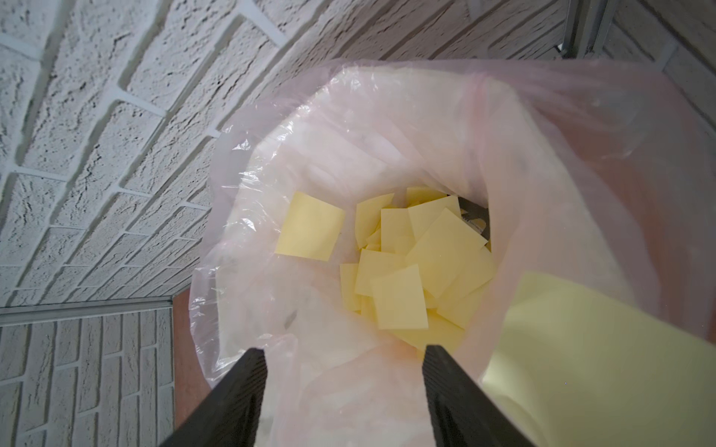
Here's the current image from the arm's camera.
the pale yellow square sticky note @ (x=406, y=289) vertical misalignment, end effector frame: down: 0.090 m
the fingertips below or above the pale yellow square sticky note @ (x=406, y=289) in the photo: below
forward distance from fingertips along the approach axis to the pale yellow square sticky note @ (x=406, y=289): 0.143 m
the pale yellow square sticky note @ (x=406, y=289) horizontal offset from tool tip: right: 0.060 m
